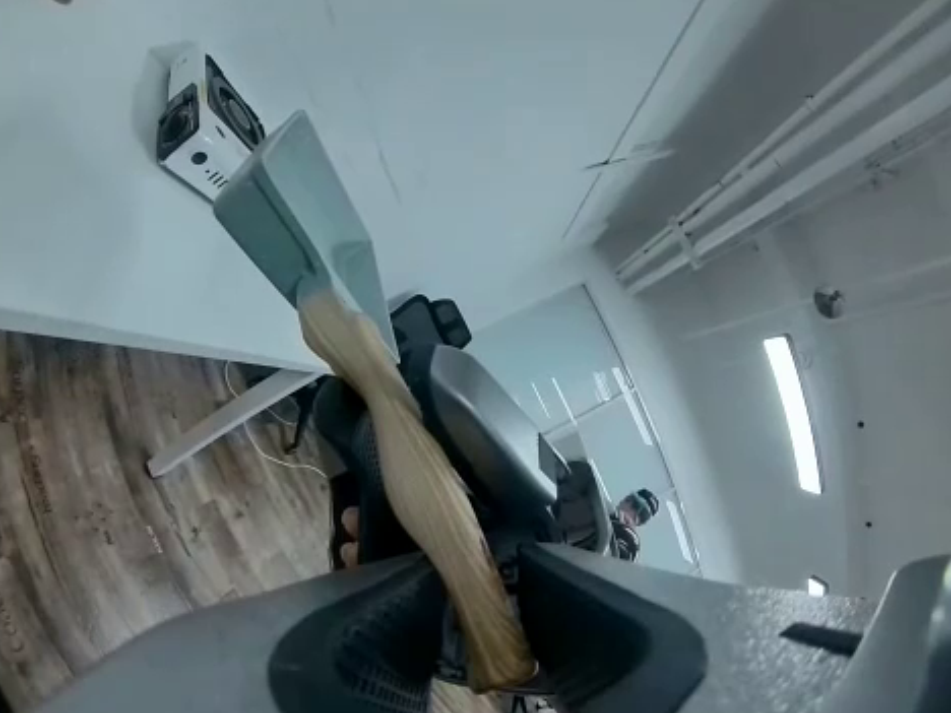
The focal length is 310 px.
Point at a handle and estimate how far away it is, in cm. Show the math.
Pixel: (421, 484)
Edge pixels: (388, 499), (452, 469)
Span in the image = √((452 − 388)² + (499 − 469)²) = 71 px
True span ≈ 2.0 cm
Depth = focal length × true span ÷ span in the image = 310 × 2.0 ÷ 71 = 8.7 cm
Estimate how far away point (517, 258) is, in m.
2.162
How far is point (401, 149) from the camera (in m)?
0.779
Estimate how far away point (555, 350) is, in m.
2.694
